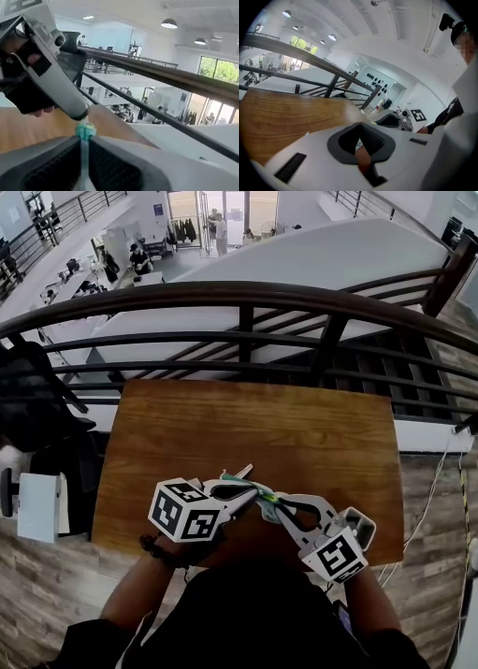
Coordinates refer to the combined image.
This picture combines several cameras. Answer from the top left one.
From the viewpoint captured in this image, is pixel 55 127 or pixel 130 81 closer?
pixel 55 127

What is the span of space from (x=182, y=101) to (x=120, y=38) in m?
4.981

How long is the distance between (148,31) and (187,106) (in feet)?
15.367

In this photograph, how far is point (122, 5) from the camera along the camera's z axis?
15.004ft

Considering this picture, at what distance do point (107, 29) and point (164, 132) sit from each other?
5125mm

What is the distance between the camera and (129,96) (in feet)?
2.937

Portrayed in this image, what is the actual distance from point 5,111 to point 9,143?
0.656ft

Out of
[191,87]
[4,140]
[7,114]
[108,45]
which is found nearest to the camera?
[4,140]

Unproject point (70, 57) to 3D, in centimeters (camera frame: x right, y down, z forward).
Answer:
(-37.2, -29.0, 100.0)

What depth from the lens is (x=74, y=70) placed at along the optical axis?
100.6 centimetres

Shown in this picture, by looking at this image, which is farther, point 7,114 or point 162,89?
point 162,89

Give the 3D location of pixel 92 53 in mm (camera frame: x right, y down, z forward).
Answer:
(-194, -315, 1010)

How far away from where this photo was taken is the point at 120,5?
4553 mm

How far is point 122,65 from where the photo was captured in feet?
2.889

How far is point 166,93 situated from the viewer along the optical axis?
836.9 cm

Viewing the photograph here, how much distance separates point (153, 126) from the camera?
253.0 centimetres

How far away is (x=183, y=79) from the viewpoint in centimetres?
61.0

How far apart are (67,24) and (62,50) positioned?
5.046m

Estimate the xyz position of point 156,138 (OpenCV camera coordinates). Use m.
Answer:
(0.622, 0.719, 2.417)

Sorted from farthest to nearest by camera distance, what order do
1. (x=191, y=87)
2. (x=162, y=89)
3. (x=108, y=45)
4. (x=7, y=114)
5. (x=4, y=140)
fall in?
(x=162, y=89)
(x=108, y=45)
(x=191, y=87)
(x=7, y=114)
(x=4, y=140)

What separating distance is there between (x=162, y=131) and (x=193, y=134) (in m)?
1.882

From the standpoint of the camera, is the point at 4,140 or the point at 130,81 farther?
the point at 130,81

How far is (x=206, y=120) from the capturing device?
7.339m
